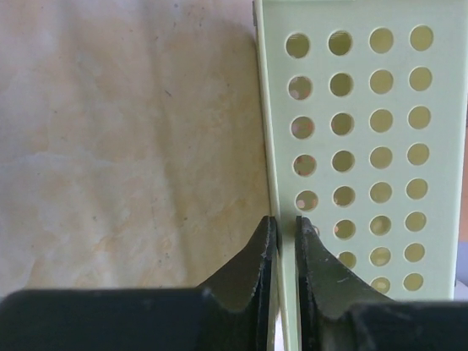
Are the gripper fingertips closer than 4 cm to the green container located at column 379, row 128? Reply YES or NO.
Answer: NO
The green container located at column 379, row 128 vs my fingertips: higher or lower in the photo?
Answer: higher
